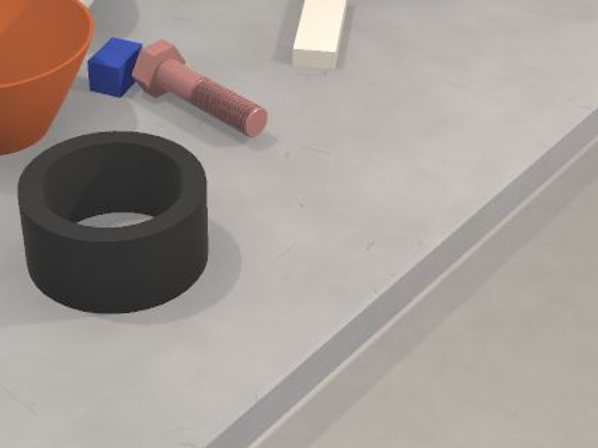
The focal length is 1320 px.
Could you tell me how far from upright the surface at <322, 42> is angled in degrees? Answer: 90 degrees
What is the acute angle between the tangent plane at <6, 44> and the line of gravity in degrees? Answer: 27 degrees
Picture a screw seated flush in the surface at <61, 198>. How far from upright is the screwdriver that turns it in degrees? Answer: 90 degrees
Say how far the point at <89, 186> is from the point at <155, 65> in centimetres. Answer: 13 cm
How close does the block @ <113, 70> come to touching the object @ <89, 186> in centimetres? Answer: 11 cm
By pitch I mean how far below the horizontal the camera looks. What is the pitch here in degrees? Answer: 38 degrees
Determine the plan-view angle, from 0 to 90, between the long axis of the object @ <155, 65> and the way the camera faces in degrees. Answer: 48 degrees
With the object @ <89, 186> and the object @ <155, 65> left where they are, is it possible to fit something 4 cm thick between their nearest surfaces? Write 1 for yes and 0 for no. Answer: 1
